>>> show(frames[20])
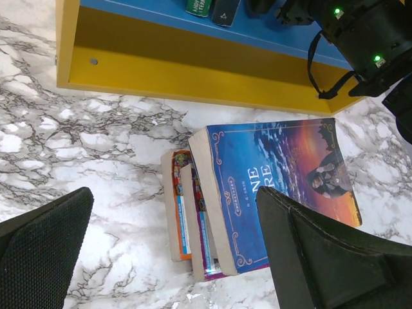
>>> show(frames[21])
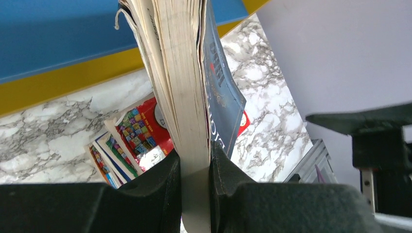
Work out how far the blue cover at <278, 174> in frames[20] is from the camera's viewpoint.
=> 31.7 centimeters from the camera.
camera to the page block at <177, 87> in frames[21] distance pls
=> About 9.8 centimeters from the camera.
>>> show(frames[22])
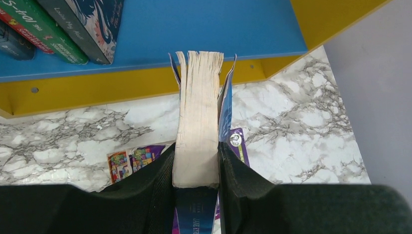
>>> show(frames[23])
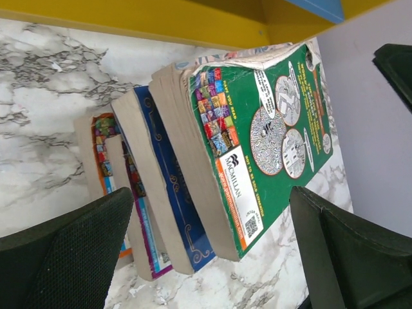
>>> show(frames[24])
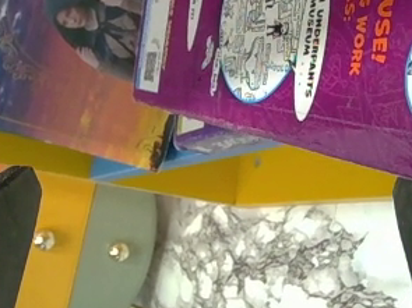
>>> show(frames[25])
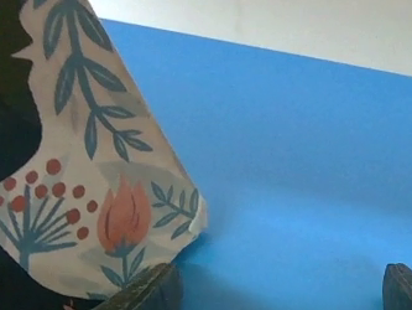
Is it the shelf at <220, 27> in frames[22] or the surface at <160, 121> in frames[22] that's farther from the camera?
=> The surface at <160, 121> in frames[22].
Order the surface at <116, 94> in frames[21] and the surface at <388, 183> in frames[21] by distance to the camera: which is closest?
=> The surface at <388, 183> in frames[21] is closer.
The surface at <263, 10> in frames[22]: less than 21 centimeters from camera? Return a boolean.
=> False
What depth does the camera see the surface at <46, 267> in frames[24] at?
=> 62.6 centimeters.
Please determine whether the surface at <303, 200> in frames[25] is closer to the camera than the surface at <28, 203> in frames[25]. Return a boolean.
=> False
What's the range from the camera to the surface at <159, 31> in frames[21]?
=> Looks like 9.1 centimeters.
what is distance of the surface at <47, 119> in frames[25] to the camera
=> 11.7 centimeters from the camera.
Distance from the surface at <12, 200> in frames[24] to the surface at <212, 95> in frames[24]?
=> 7.5 centimeters
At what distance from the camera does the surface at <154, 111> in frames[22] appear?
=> Estimated at 41.8 centimeters.
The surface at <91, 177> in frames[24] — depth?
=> Close to 47.9 centimeters.
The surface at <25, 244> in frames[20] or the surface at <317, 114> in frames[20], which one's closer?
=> The closer one is the surface at <25, 244> in frames[20].
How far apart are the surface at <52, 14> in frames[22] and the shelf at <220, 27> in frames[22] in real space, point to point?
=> Approximately 23.0 centimeters.
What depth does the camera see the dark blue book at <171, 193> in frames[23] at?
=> 20.6 centimeters or so.
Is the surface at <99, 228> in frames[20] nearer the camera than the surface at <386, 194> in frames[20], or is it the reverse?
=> The surface at <99, 228> in frames[20].
